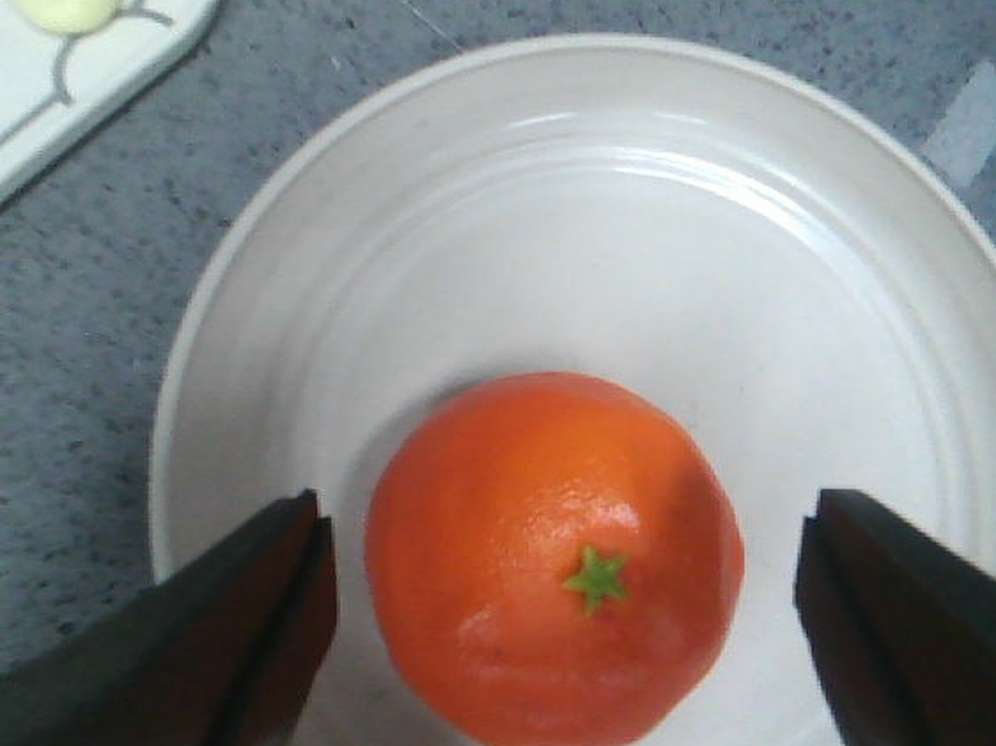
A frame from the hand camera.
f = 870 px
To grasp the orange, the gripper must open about 6.6 centimeters.
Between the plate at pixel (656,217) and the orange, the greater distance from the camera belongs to the plate.
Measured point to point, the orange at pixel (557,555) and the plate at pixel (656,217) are 10.6 centimeters apart.
